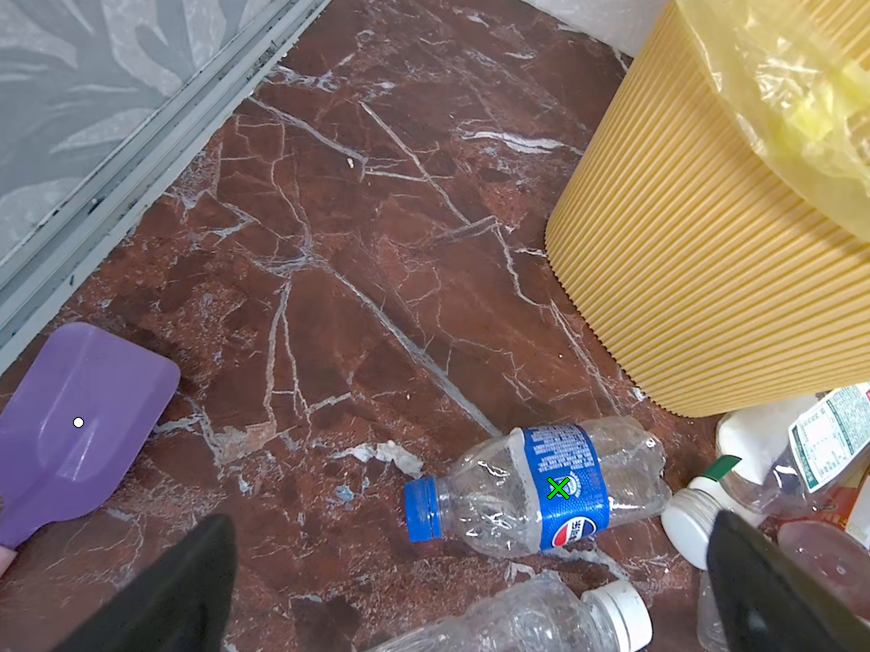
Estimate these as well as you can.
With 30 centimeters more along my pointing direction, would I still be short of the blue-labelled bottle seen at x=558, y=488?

No

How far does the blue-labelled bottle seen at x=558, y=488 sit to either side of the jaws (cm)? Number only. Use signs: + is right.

5.2

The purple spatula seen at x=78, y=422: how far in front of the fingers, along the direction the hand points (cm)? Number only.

13.6

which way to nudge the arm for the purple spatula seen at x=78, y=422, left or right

left

